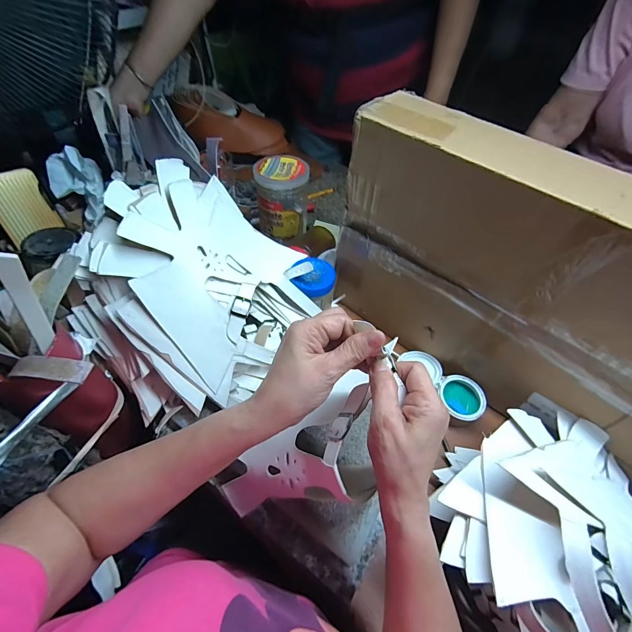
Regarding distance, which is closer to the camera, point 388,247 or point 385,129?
point 385,129

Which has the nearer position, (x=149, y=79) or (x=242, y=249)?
(x=242, y=249)

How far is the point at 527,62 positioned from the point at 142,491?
2.876 feet

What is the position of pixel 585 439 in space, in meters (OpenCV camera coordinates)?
(0.340, 0.156, 0.417)

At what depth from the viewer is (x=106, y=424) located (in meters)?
0.412

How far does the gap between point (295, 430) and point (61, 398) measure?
0.779 ft

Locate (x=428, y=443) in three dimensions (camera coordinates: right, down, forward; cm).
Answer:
(8.4, 9.5, 24.6)

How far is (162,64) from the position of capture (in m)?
0.661

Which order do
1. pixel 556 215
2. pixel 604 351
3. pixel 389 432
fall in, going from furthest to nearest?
pixel 604 351
pixel 556 215
pixel 389 432

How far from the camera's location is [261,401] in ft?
0.824

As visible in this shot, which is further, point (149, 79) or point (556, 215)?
point (149, 79)

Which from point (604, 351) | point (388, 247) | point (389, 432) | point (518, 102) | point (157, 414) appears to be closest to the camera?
point (389, 432)

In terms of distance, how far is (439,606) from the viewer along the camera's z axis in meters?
0.245

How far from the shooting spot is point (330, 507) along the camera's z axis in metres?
0.378

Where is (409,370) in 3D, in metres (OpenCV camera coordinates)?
(0.078, 0.045, 0.275)

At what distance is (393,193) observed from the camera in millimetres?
426

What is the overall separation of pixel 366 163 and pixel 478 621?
54.4cm

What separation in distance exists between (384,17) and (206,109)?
1.358 ft

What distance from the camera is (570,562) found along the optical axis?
10.68 inches

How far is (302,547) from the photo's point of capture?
371 millimetres

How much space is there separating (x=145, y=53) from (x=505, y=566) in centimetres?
94.1

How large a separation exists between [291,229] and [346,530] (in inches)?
19.34

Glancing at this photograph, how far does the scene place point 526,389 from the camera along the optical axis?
47.1cm
